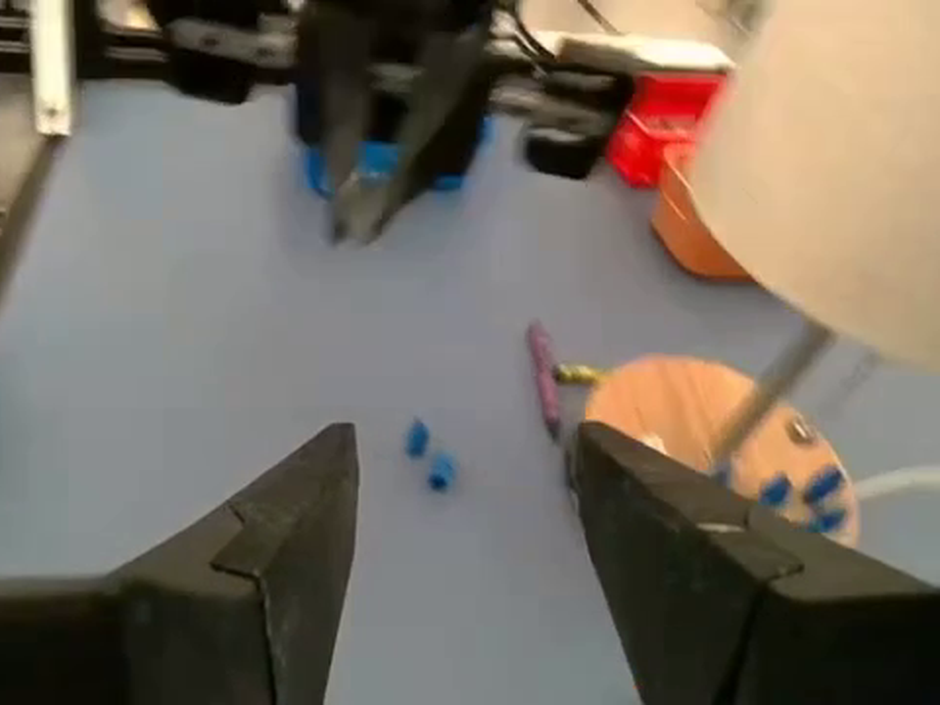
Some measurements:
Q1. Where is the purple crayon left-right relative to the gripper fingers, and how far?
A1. 70 millimeters to the right

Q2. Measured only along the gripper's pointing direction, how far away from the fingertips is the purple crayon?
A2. 295 millimeters

